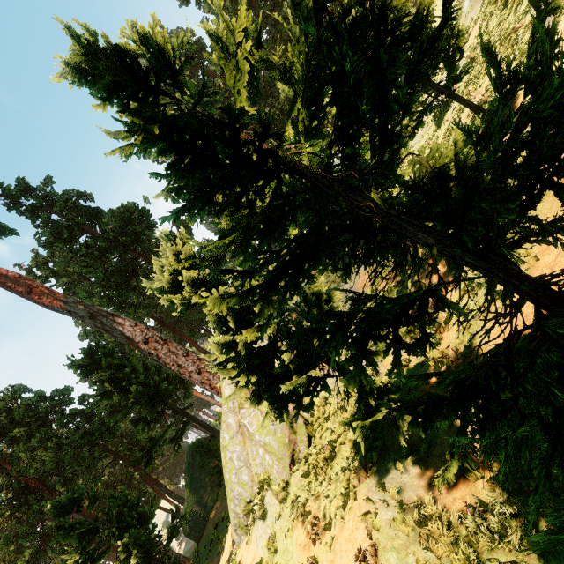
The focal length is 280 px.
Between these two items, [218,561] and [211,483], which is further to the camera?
[211,483]

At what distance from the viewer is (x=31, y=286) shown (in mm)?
16188

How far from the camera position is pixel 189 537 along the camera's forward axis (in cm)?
1809

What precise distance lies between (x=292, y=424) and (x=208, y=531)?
1391cm

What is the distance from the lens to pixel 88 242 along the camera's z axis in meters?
25.2

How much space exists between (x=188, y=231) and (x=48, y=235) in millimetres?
26031

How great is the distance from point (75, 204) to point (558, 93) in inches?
1299

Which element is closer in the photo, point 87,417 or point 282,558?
point 282,558

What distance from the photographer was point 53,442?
25203 millimetres

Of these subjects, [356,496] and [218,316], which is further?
[356,496]

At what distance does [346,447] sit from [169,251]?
637 cm

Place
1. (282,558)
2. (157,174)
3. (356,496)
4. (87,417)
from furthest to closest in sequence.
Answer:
(87,417) → (282,558) → (356,496) → (157,174)

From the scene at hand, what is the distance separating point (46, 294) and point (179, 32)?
132 feet

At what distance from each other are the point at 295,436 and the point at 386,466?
371cm

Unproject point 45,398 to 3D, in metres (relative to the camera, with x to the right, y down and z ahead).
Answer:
(-23.32, 11.51, 27.80)

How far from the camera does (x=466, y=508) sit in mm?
3744

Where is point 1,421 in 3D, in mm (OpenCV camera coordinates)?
(-26982, 13428, 27109)

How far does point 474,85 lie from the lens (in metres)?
15.7

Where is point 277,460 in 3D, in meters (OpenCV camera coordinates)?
(-0.14, 5.31, 8.39)

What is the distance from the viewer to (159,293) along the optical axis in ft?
16.9

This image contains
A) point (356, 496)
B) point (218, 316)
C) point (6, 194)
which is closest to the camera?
point (218, 316)

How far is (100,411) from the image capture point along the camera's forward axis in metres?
27.8

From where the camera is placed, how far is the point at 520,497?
327cm
